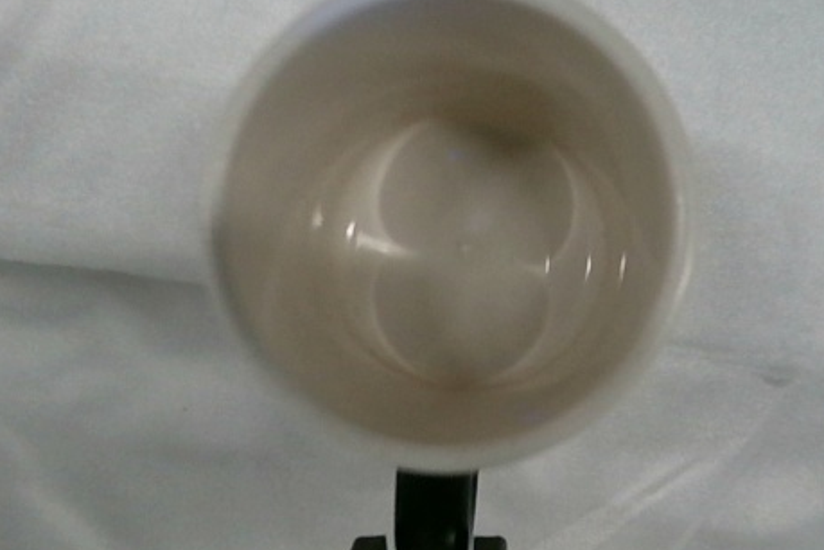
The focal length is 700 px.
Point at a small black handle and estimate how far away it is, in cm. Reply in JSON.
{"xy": [431, 504], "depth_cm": 15.5}
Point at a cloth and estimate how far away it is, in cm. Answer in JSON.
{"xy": [812, 500], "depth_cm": 22.6}
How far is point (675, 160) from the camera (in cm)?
20.3
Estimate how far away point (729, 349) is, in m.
0.223
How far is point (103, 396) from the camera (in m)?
0.245
